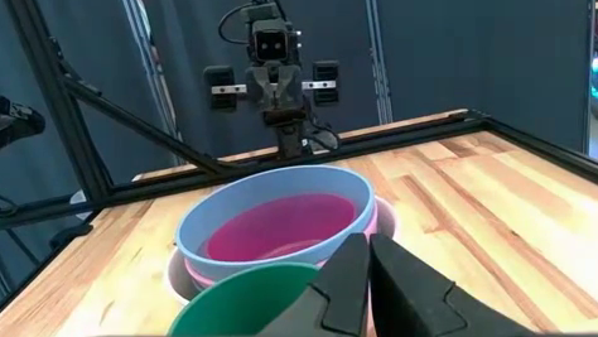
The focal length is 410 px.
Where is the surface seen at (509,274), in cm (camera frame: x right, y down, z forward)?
(18.7, 9.4, 34.4)

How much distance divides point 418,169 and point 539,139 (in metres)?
0.203

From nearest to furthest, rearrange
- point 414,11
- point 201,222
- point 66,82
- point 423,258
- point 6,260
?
1. point 201,222
2. point 423,258
3. point 66,82
4. point 6,260
5. point 414,11

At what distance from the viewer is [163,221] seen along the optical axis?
2.086 ft

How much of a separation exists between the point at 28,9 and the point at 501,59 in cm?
133.5

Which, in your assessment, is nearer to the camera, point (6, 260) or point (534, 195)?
point (534, 195)

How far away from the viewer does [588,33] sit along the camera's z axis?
131.4cm

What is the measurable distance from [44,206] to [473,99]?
4.309 feet

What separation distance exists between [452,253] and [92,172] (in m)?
0.635

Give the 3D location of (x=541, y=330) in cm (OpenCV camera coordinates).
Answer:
(17.6, 11.7, 27.7)

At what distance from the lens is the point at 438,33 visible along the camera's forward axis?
54.79 inches

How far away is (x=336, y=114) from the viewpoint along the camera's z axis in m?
1.502

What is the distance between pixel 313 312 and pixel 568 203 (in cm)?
48.1

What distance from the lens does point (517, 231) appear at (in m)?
0.407

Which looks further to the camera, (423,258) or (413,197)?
(413,197)

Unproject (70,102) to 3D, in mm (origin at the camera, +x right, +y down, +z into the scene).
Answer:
(-385, -110, 727)

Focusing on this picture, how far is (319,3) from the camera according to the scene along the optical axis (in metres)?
1.415

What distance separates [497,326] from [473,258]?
0.356 metres

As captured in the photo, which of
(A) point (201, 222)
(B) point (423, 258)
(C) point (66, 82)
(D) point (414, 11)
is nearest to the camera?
(A) point (201, 222)

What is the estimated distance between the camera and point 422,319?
0.203ft

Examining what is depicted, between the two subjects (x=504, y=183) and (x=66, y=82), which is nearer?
(x=504, y=183)

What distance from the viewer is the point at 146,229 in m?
0.622

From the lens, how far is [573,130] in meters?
1.418
